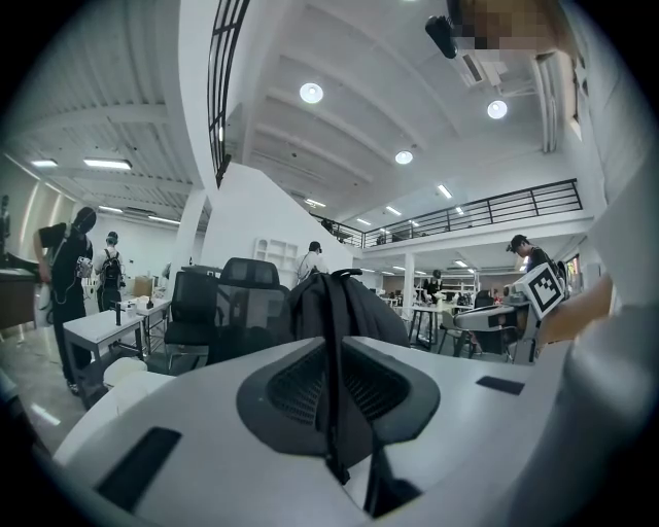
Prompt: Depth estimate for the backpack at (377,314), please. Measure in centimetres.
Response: About 30.9 centimetres

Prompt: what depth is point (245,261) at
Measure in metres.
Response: About 0.886 metres

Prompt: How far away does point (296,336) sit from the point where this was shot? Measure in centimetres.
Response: About 24.5 centimetres

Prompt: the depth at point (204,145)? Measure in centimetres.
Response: About 146.3 centimetres

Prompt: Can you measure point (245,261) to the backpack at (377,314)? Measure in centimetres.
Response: About 85.2 centimetres

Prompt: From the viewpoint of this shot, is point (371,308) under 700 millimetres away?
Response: Yes

